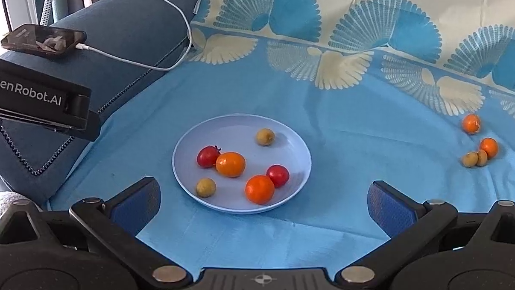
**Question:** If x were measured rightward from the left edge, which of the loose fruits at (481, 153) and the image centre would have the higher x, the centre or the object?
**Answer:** the object

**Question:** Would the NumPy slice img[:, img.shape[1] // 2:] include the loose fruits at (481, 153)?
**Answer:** yes

